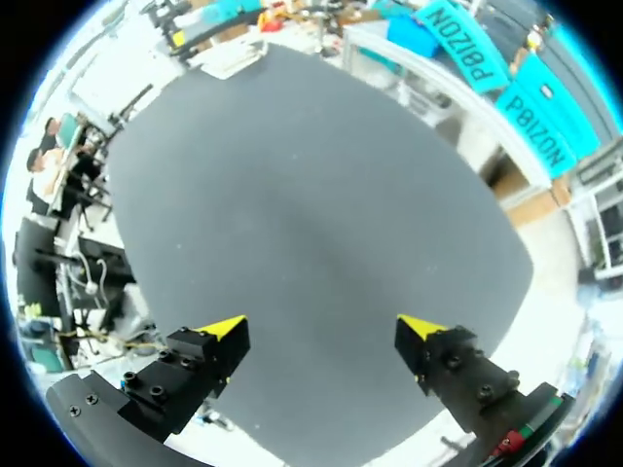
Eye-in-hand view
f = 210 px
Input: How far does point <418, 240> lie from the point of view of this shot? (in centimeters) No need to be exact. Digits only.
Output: 31
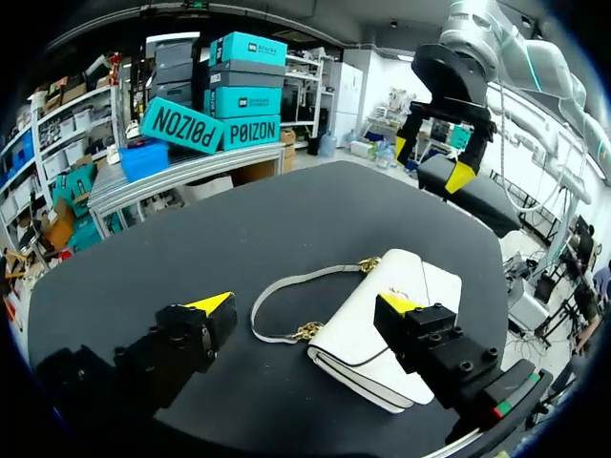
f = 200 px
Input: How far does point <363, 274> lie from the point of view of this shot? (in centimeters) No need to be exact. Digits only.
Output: 30
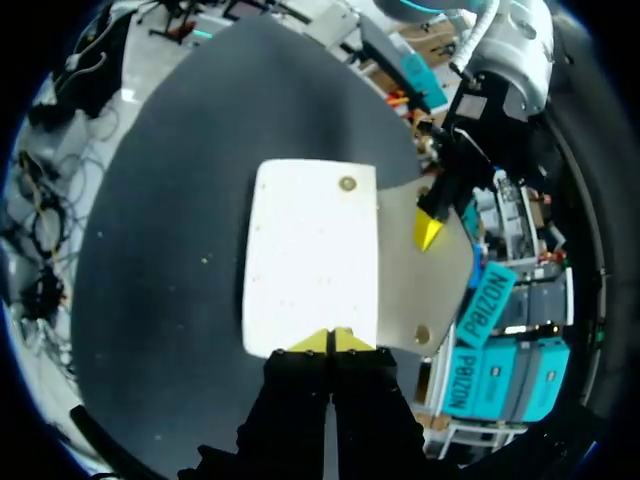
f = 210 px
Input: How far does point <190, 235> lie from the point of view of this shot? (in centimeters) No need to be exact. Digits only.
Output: 19
